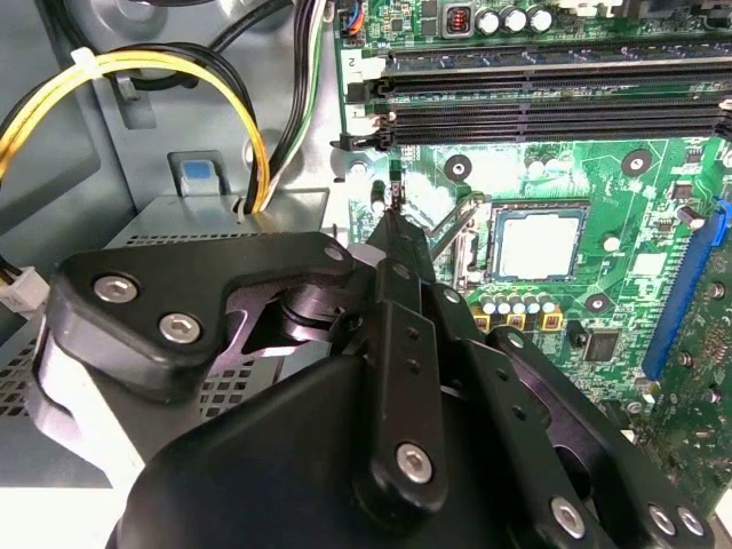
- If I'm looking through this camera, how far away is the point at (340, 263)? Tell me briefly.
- Around 11.5 centimeters.
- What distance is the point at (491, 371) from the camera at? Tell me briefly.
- Depth: 9.6 centimeters.
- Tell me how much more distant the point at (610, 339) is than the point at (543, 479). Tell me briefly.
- by 17.1 centimeters
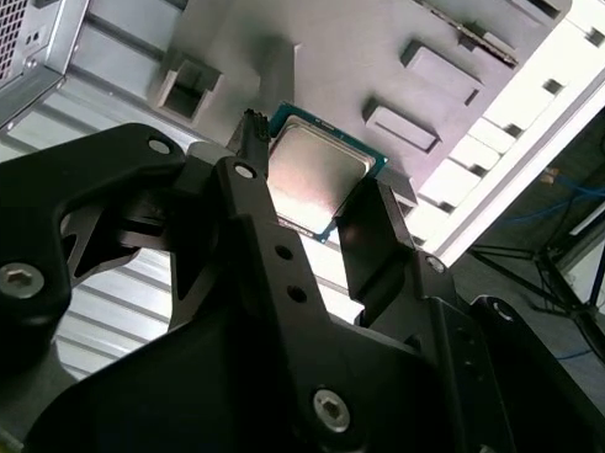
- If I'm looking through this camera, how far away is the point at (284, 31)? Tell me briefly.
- Around 31.9 centimeters.
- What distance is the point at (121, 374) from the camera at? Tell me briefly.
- Depth: 6.3 centimeters.
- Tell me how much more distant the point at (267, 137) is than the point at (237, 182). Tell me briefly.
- by 3.9 centimeters
